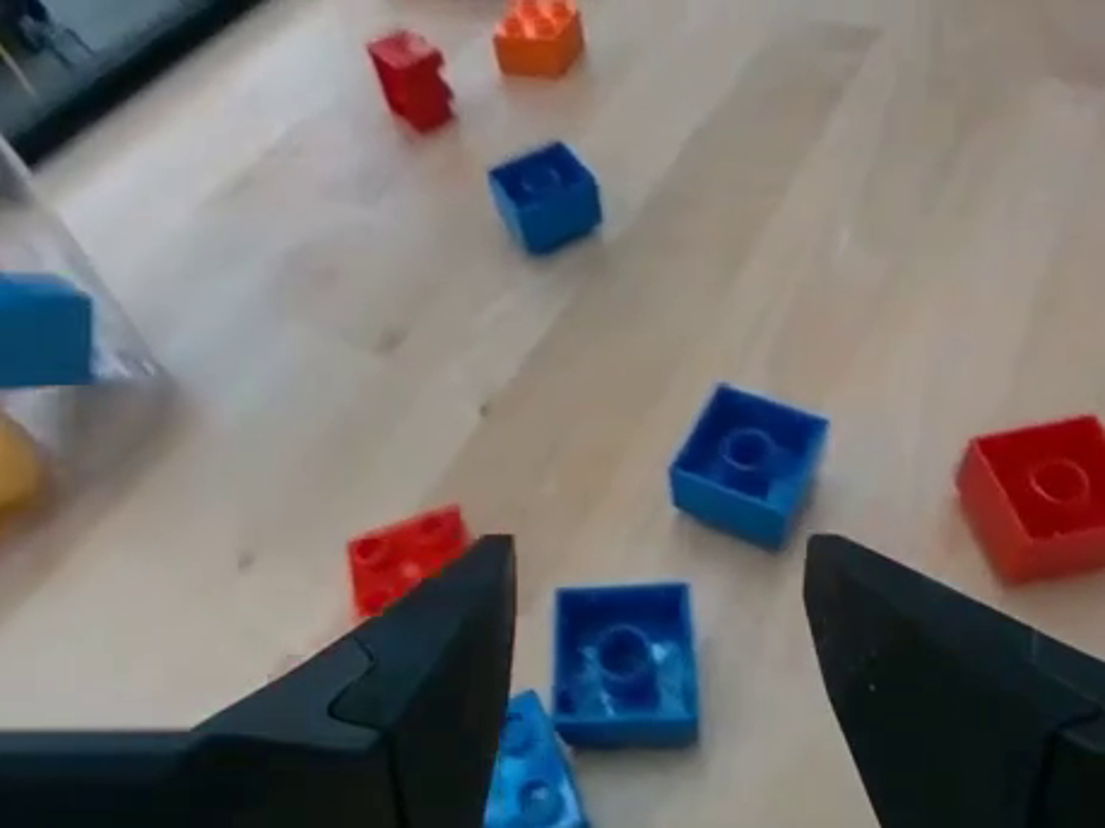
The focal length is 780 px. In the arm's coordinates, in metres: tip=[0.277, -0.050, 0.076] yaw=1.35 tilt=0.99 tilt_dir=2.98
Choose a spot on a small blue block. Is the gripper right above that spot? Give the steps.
Small blue block: at (624, 660)
Going straight down, the gripper lands at: (658, 729)
Gap right in the image ~ -0.007 m
Gap up in the image ~ 0.016 m
Image right, in the arm's axes = (cos(yaw), sin(yaw)) = (cos(1.35), sin(1.35)) = (0.219, 0.976)
Image up, in the arm's axes = (-sin(yaw), cos(yaw)) = (-0.976, 0.219)
Move = gap right * image right + gap up * image up = -0.007 * (0.219, 0.976) + 0.016 * (-0.976, 0.219) = (-0.017, -0.003) m
Target = tip + move = (0.277, -0.050) + (-0.017, -0.003) = (0.260, -0.053) m
Distance to move = sqrt((-0.017)**2 + (-0.003)**2) = 0.017 m
Lined up (within 0.02 m)? 0.017 < 0.02, so yes
